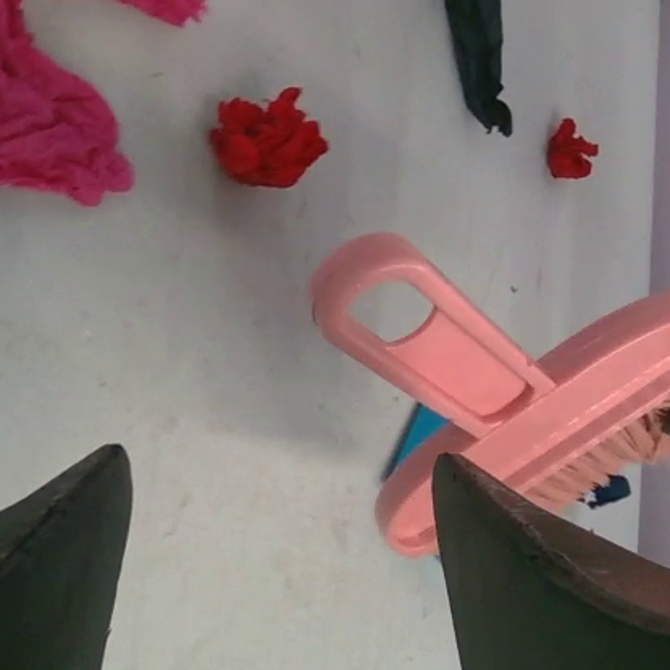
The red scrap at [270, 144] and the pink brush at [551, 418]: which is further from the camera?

The red scrap.

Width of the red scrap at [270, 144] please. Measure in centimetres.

3.7 centimetres.

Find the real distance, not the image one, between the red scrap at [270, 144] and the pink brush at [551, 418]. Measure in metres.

0.127 metres.

